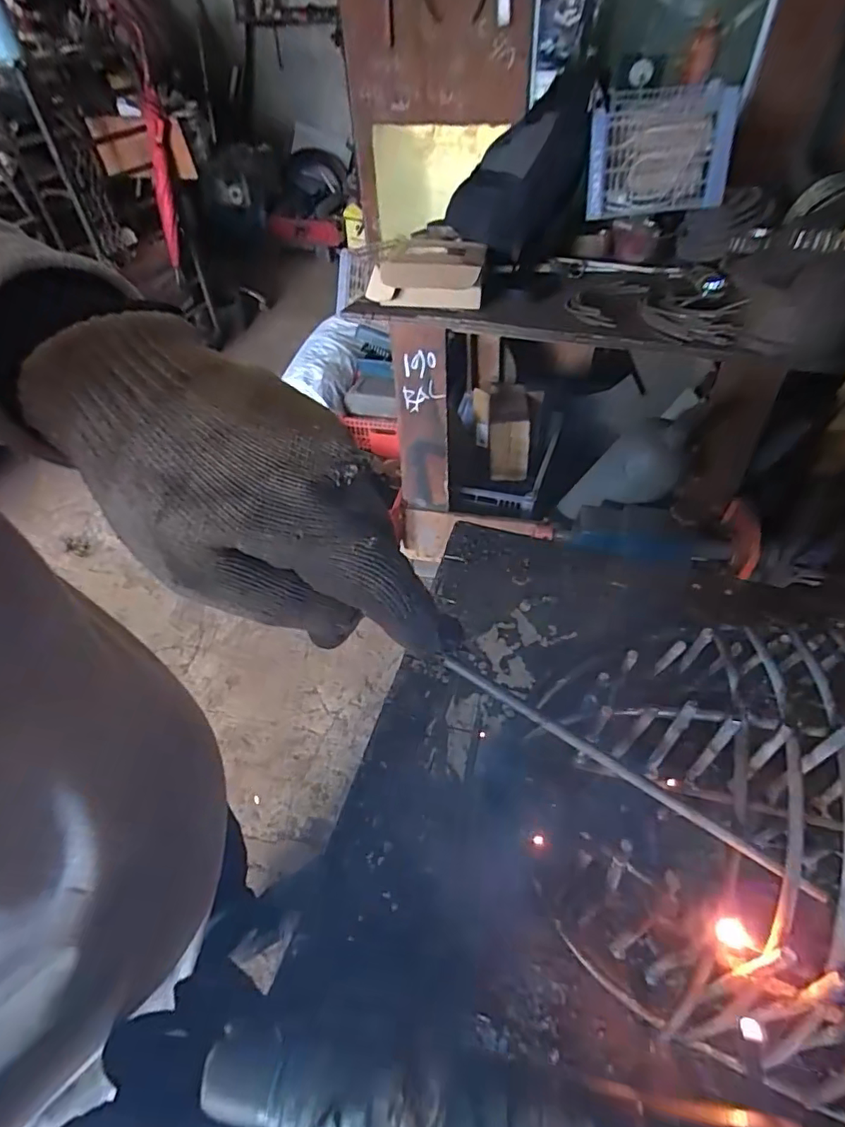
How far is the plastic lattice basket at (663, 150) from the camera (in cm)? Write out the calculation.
Opposite edges: (589, 150), (731, 150)
Actual size ≈ 31.3 cm
Size in pixels = 731 - 589 = 142 px
Focal length ≈ 550 px
Distance from the camera = focal length · actual size / size in pixels = 550 · 31.3 / 142 = 121.2 cm
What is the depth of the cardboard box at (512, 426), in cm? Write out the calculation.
Opposite edges: (511, 384), (507, 482)
Actual size ≈ 29.2 cm
Size in pixels = √((511 - 507)² + (482 - 384)²) = 98 px
Distance from the camera = focal length · actual size / size in pixels = 550 · 29.2 / 98 = 163.9 cm
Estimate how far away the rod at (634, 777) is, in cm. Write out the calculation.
Opposite edges: (444, 658), (827, 901)
Actual size ≈ 18.5 cm
Size in pixels = √((827 - 444)² + (901 - 658)²) = 454 px
Distance from the camera = focal length · actual size / size in pixels = 550 · 18.5 / 454 = 22.4 cm
